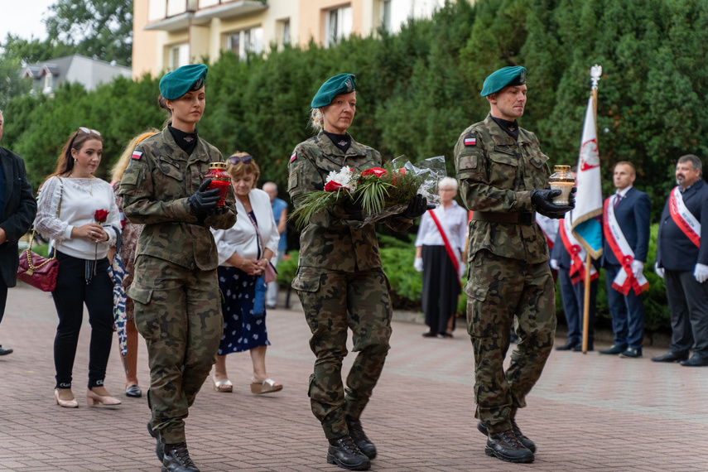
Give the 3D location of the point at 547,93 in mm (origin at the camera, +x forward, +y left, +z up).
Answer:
(13945, -2993, 2207)

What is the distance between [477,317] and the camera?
18.4 ft

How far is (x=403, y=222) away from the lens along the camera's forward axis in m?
5.32

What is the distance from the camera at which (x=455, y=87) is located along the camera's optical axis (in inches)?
589

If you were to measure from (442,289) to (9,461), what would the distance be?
8.65 m

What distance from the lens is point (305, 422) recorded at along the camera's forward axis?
6566 mm

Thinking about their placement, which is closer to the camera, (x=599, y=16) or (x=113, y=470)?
(x=113, y=470)

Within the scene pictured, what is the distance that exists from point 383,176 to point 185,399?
1628 mm

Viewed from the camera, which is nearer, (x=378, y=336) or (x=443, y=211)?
(x=378, y=336)

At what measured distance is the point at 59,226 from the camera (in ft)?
22.3

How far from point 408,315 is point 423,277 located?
7.45 ft

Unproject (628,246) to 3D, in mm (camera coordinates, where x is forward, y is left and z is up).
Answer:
(11086, -3376, -127)

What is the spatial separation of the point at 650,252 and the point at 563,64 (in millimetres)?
3653

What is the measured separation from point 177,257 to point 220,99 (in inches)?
619

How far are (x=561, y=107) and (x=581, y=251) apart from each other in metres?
2.72

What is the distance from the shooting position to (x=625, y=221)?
36.3ft

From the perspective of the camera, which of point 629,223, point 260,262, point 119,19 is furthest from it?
point 119,19

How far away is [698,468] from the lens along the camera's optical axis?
527cm

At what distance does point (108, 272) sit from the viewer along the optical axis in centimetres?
704

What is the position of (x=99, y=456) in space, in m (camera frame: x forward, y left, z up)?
(5.24, 1.48, -1.28)

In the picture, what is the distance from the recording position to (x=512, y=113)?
18.5 ft

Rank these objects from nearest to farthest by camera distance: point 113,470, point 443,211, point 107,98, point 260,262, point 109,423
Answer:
point 113,470
point 109,423
point 260,262
point 443,211
point 107,98

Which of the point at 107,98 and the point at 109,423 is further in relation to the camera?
the point at 107,98
